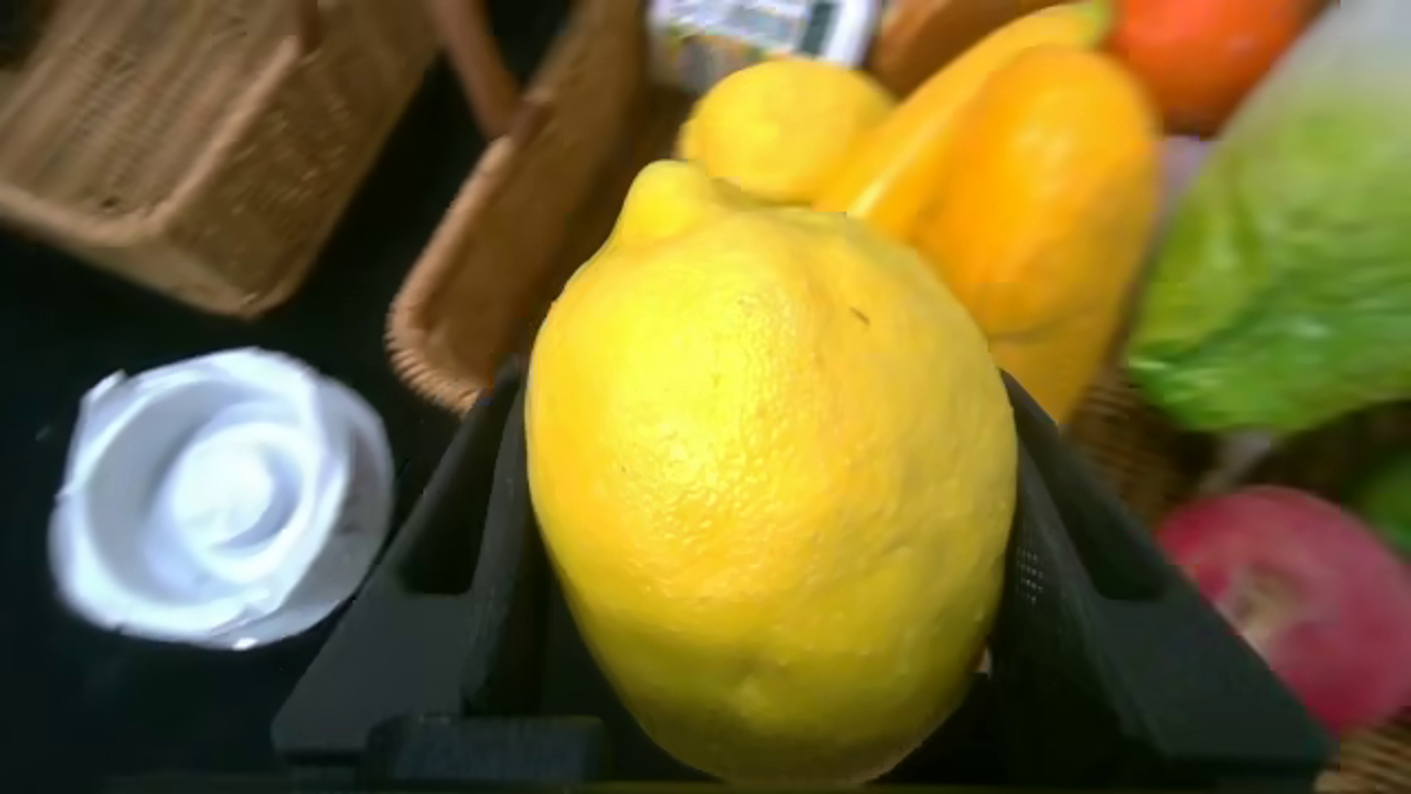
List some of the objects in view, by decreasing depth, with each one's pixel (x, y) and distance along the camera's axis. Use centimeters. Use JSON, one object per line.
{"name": "wicker basket", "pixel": [197, 153], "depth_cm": 29.9}
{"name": "wicker basket", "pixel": [547, 192], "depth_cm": 26.2}
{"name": "red tomato", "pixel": [1198, 60], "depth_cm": 24.0}
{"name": "yellow mango", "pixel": [896, 168], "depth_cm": 20.3}
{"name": "red apple", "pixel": [1310, 587], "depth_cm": 18.4}
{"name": "green lettuce", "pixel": [1277, 296], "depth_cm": 18.1}
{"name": "yellow mango", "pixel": [1041, 221], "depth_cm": 15.9}

